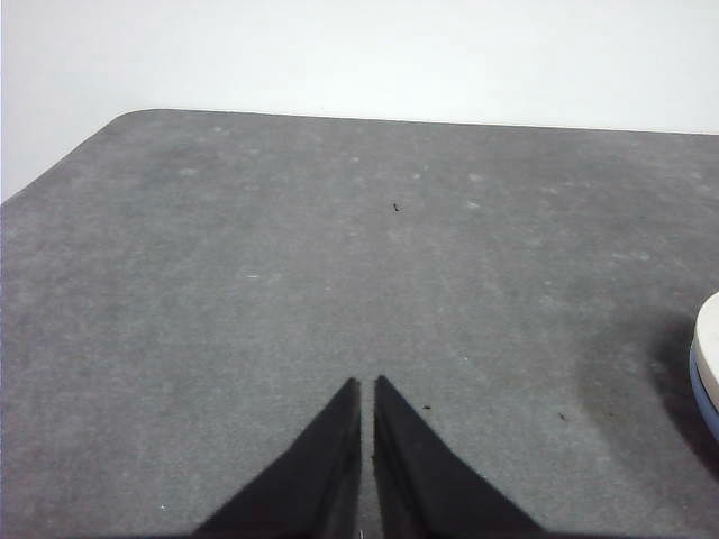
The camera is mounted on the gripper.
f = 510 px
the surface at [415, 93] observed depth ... 702 mm
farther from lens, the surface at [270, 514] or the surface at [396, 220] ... the surface at [396, 220]
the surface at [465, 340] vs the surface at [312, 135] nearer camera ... the surface at [465, 340]
